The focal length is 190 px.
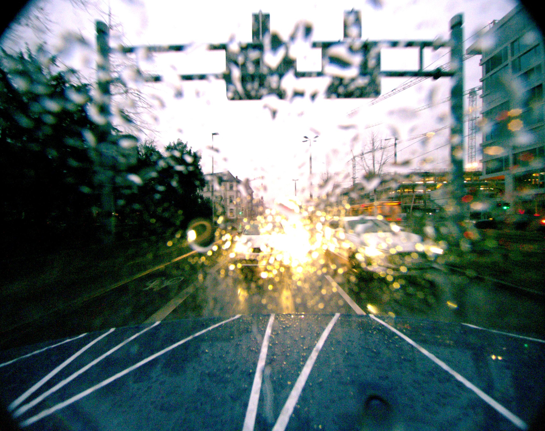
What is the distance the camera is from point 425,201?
219 ft

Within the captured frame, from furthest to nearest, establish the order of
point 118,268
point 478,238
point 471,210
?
point 471,210, point 478,238, point 118,268

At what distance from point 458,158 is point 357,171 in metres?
5.91

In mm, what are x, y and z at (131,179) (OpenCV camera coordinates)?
(-4635, -1229, 6249)

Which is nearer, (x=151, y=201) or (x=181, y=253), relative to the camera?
(x=181, y=253)

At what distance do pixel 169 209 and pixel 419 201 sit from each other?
79.2 metres

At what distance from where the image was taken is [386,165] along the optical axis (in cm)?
1122

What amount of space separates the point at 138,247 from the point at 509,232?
23765 mm

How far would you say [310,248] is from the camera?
942 cm

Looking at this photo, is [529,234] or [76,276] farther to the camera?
[529,234]

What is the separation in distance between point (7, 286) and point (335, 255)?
24.3 ft

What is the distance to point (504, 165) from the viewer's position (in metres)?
32.9

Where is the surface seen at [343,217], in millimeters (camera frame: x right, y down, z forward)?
(13052, -73, 35751)

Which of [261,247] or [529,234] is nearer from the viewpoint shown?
[261,247]

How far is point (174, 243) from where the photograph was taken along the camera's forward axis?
354 inches

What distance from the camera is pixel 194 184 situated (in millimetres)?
14929

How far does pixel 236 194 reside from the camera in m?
56.8

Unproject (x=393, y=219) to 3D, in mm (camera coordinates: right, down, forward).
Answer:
(12837, 187, 20512)

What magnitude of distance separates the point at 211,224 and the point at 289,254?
15.1 meters

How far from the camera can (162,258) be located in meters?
7.97

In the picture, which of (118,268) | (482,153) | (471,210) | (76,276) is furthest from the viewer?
(471,210)

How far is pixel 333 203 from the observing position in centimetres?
2694

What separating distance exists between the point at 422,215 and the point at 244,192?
54698 mm
